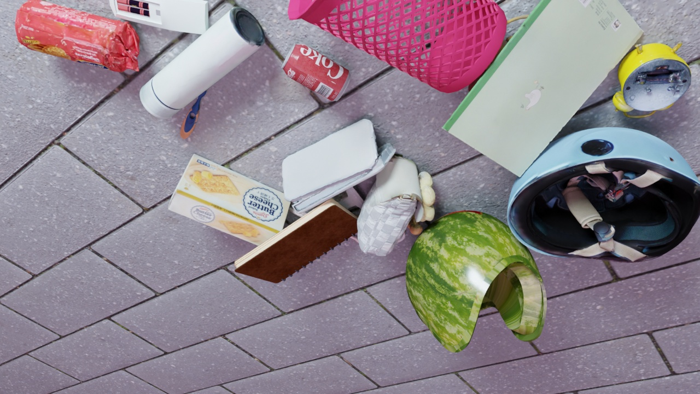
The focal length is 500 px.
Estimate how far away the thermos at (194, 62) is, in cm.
77.1
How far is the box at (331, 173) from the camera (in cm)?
86.2
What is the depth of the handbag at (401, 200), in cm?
90.2
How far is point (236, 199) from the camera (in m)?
0.921
